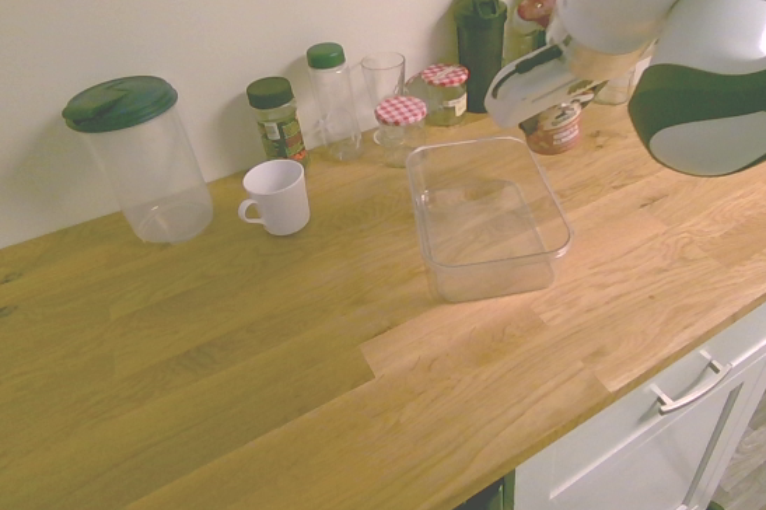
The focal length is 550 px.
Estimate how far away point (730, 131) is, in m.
0.35
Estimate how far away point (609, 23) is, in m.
0.41
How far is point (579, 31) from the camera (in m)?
0.45
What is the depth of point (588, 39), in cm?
44.6
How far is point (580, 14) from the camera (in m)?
0.43
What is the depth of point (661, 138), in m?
0.38
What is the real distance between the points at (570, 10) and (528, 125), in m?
0.19
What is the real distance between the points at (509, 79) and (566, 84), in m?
0.08
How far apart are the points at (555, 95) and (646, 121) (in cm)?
16.4
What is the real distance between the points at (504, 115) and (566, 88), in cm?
7.1
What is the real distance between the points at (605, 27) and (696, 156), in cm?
12.1
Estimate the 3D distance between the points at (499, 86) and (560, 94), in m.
0.09
